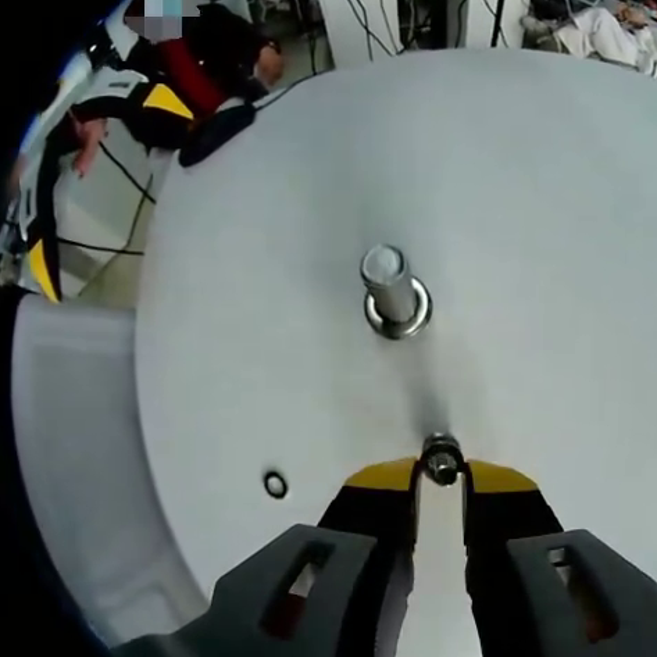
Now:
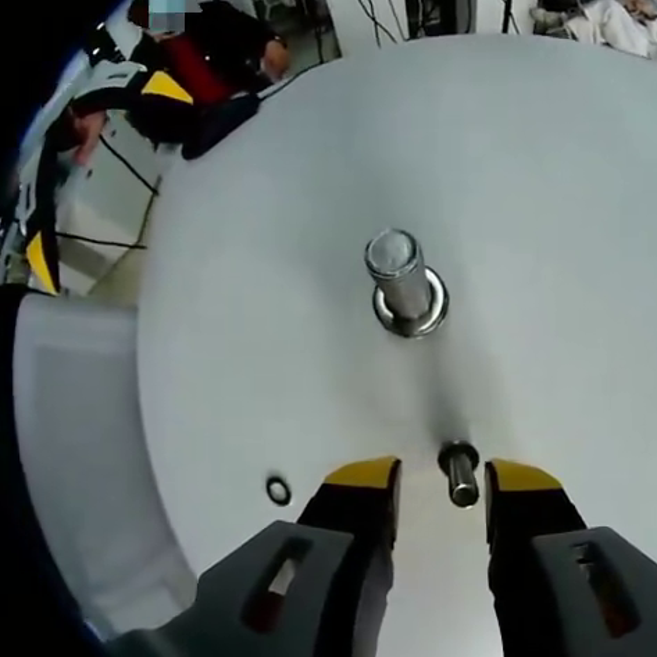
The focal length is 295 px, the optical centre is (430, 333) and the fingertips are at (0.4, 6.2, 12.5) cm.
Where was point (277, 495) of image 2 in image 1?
[274, 489]
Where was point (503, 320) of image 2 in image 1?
[484, 324]
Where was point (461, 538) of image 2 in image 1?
[444, 535]
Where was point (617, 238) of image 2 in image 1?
[596, 246]
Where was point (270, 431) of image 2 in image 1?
[266, 428]
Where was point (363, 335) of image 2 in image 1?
[353, 338]
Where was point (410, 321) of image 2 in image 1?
[398, 325]
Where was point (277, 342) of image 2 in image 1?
[272, 344]
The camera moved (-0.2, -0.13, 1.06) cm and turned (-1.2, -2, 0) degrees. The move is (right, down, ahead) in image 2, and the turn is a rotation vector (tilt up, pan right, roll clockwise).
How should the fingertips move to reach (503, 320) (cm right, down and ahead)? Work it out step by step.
Same point in image 1: (484, 324)
Lens distortion: small
Corrected for the turn = (484, 324) rotated by (1.2, 2, 0) degrees = (495, 318)
Disparity in x = 495 - 503 = -8 px, too small to triangulate
Depth by eye ≈ 15.4 cm
Right of the camera = (x - centre x) × depth / focal length = (503 - 430) × 15.4 / 295 = 3.8 cm
Down from the camera = (y - centre y) × depth / focal length = (320 - 333) × 15.4 / 295 = -0.7 cm
From the fingertips = (right, down, depth) - fingertips = (3.8, -0.7, 15.4) - (0.4, 6.2, 12.5) = (3.4, -6.9, 2.9) cm
Would closing now pinch that exact spot? no
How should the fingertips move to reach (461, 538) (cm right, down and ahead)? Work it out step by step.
Same point in image 1: (444, 535)
Lens distortion: too large to triangulate
Depth by eye ≈ 13.1 cm
Right of the camera ≈ 1.7 cm
Down from the camera ≈ 11.1 cm
From the fingertips = (right, down, depth) - fingertips = (1.7, 11.1, 13.1) - (0.4, 6.2, 12.5) = (1.3, 4.9, 0.6) cm
Would closing now pinch that exact spot? no
